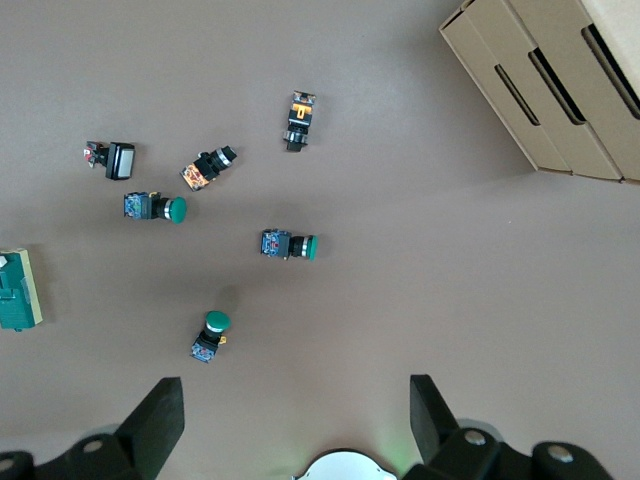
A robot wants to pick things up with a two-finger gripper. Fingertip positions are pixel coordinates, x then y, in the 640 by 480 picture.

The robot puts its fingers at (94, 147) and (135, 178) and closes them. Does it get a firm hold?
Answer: No

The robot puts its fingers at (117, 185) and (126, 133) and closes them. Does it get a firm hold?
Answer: Yes

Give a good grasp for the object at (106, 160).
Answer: [[105, 134], [117, 186]]

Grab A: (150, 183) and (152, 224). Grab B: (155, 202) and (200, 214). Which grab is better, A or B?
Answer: A

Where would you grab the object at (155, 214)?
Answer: [[157, 223], [158, 185]]

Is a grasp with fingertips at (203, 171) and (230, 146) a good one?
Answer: No

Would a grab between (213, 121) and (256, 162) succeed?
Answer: No

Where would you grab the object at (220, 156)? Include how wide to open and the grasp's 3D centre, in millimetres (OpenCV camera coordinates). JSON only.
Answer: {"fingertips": [[197, 147], [224, 180]], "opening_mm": 58, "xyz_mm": [-157, -109, 545]}

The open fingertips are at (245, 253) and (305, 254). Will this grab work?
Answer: No

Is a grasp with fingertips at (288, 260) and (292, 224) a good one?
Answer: Yes

